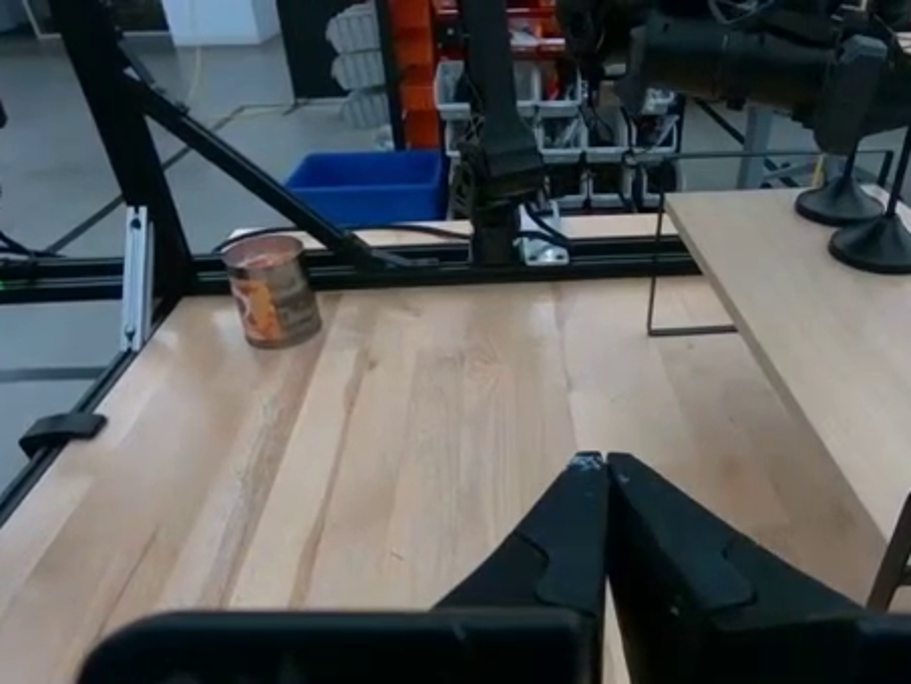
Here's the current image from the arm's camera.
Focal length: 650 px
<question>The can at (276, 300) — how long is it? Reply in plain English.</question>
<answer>The estimated length of the can at (276, 300) is 110 millimeters.</answer>
